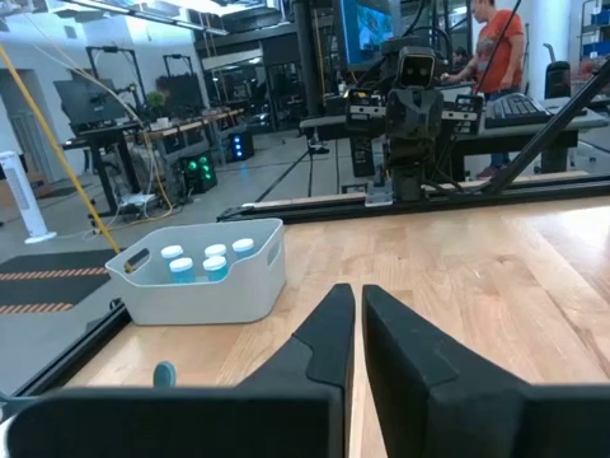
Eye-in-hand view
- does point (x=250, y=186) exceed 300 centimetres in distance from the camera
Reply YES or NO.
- YES.
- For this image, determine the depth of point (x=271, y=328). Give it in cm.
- 44.9 centimetres.
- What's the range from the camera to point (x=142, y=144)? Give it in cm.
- 407.3 centimetres.
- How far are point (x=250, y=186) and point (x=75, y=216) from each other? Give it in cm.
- 219.0 centimetres.
